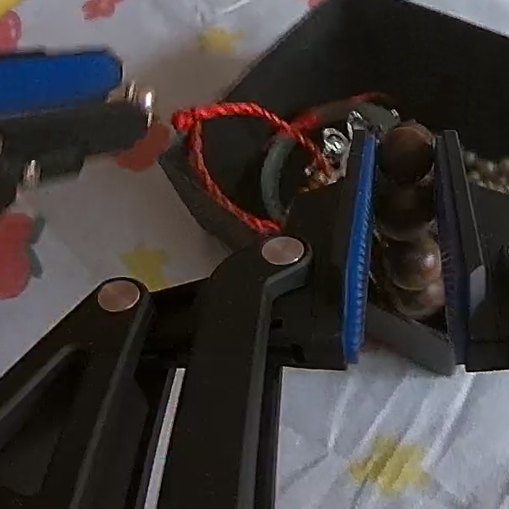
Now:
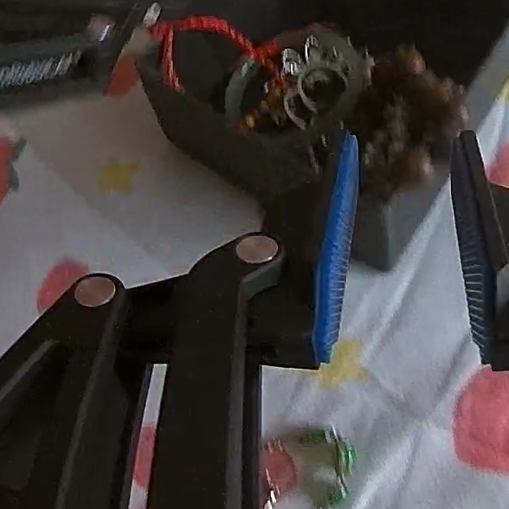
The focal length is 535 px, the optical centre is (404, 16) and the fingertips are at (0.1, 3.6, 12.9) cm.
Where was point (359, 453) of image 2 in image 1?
out of view
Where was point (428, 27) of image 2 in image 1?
[484, 95]
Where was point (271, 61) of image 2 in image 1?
[310, 138]
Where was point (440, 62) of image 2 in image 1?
[495, 133]
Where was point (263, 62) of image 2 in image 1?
[301, 140]
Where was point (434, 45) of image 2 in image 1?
[490, 114]
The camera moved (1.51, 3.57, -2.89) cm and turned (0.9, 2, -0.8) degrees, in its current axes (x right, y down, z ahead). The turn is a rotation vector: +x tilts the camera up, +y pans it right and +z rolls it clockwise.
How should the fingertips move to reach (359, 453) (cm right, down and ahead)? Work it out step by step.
Same point in image 1: out of view, so can't triangulate
Depth by eye: about 13.7 cm
Right of the camera: about -1.5 cm
Down from the camera: about 15.0 cm
From the fingertips = (right, down, depth) - fingertips = (-1.5, 15.0, 13.7) - (0.1, 3.6, 12.9) = (-1.6, 11.4, 0.8) cm
Would closing now pinch that exact spot? no
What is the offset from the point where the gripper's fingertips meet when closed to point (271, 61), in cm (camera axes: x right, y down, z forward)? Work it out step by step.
Same point in image 1: (310, 138)
Lens distortion: small
Corrected for the turn = (310, 138) rotated by (-0.9, -2, 0.8) degrees = (288, 146)
Shift in y = 146 - 61 = 85 px
Pixels from centre = 146 - 16 = 130 px
Depth = (focal length * move down - pixels from centre * move ahead) / shift = (535 * 3.57 - 130 * (-2.89)) / 85 = (1909.95 - (-375.7)) / 85 = 2285.65 / 85 = 26.9 cm
Right of the camera: about -6.9 cm
Down from the camera: about 2.3 cm
From the fingertips = (right, down, depth) - fingertips = (-6.9, 2.3, 26.9) - (0.1, 3.6, 12.9) = (-7.0, -1.3, 14.0) cm
Would closing now pinch that exact spot? no
